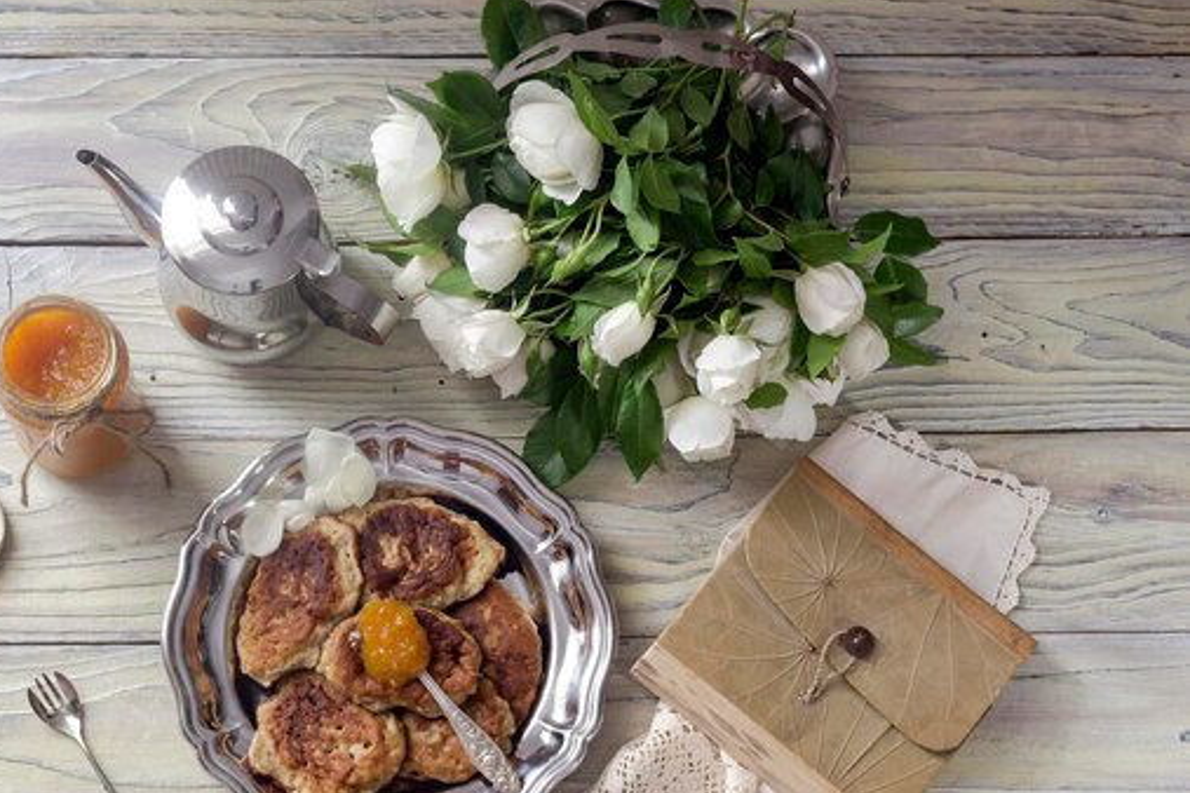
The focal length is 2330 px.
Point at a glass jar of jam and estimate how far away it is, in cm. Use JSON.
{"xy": [66, 385], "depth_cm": 126.0}
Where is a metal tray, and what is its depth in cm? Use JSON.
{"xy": [529, 566], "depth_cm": 131.6}
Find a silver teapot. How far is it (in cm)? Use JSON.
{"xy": [245, 254], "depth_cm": 120.8}
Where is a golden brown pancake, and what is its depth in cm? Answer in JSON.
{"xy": [299, 599], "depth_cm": 127.6}
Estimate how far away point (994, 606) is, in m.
1.312
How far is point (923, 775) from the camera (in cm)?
127.8
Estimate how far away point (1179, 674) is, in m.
1.327
